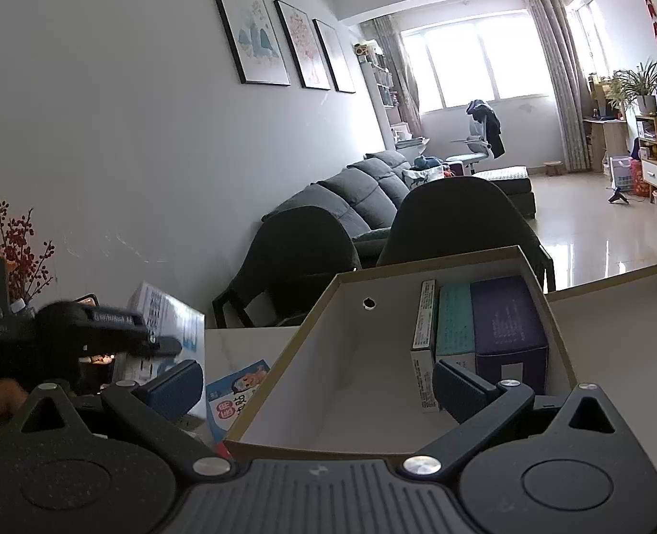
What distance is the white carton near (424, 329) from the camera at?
350 millimetres
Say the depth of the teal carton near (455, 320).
360 millimetres
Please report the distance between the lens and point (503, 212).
967 millimetres
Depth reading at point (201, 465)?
55 millimetres
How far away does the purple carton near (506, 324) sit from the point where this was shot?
312 millimetres
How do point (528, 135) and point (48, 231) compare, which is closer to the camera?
Point (48, 231)
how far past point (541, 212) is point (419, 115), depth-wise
1403 millimetres
